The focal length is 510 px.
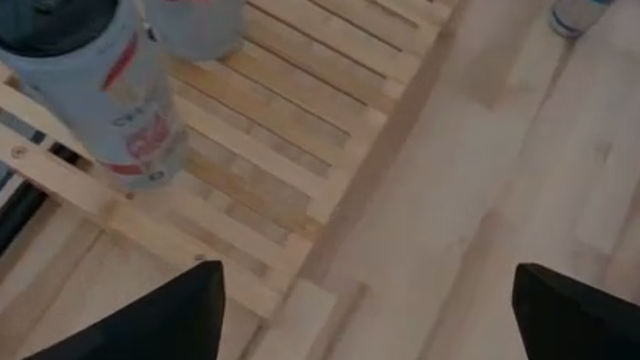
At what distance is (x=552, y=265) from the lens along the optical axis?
0.509 meters

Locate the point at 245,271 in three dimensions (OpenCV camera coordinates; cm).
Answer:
(-4.7, 5.8, 31.9)

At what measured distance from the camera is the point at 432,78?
1.866 ft

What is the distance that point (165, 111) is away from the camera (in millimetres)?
271

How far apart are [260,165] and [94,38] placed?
0.534 feet

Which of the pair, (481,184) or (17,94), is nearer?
(17,94)

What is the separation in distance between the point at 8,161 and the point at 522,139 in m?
0.481

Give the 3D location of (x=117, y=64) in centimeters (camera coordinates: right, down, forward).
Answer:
(-8.1, -4.6, 20.7)

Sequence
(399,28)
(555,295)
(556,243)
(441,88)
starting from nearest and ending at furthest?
(555,295), (399,28), (556,243), (441,88)

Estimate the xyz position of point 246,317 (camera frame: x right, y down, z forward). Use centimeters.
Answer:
(-6.8, 12.9, 47.1)

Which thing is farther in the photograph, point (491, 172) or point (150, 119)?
point (491, 172)

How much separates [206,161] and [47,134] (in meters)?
0.107

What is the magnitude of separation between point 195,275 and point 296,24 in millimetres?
315

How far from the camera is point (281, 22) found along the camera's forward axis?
0.382m

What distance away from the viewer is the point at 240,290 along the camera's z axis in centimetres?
31.5

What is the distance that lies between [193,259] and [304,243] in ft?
0.232

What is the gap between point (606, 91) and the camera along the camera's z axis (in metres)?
0.581

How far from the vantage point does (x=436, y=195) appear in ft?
1.721

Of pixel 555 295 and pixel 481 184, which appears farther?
pixel 481 184

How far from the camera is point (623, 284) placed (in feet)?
1.668

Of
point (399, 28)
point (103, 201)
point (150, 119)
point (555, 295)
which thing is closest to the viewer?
point (555, 295)

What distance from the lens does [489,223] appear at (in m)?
0.519

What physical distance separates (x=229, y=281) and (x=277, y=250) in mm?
36
